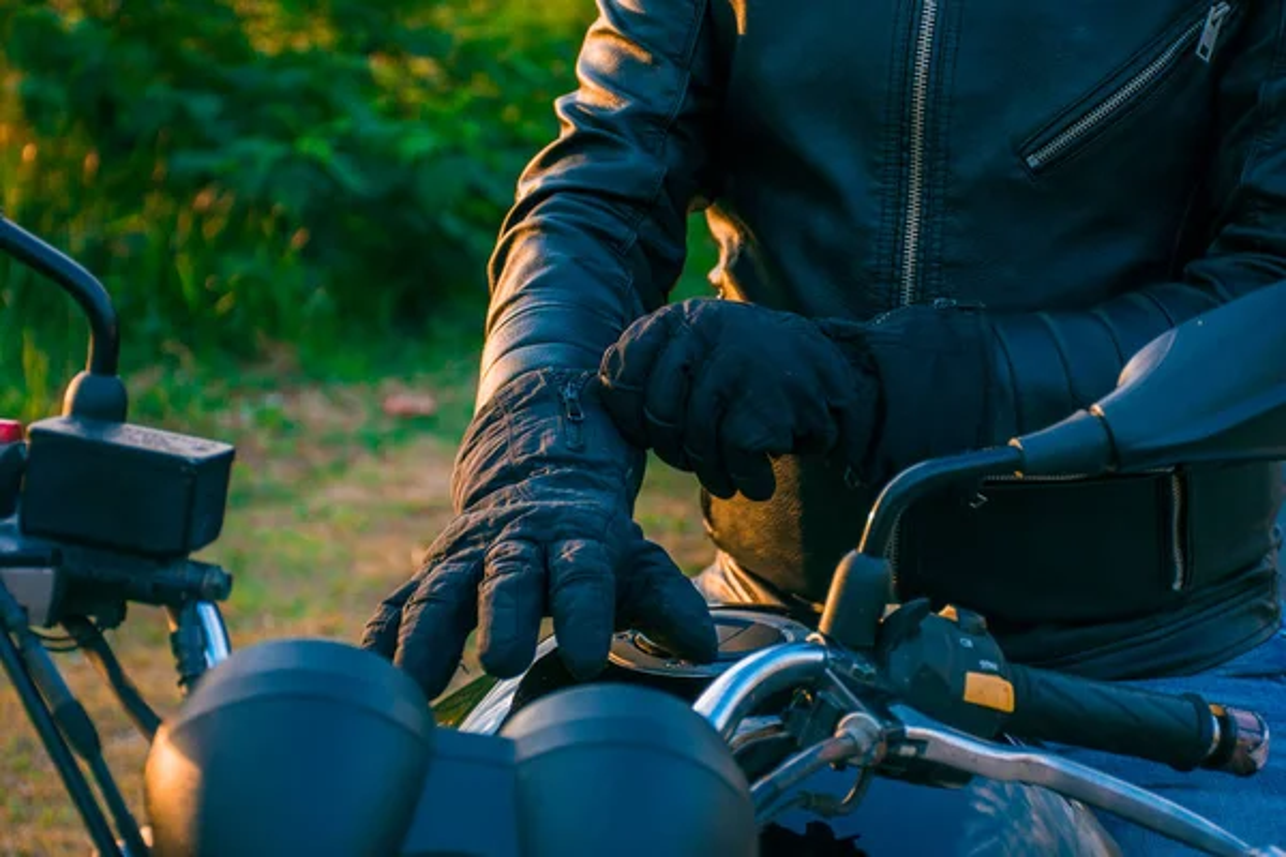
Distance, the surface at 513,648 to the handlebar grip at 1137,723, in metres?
0.339 m

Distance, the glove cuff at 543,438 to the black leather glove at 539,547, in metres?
0.144 m

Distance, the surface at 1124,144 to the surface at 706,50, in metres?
0.324 m

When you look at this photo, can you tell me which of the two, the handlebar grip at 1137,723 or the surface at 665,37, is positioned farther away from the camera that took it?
the surface at 665,37

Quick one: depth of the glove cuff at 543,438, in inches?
67.6 in

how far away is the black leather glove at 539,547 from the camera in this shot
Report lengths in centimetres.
158.7 cm

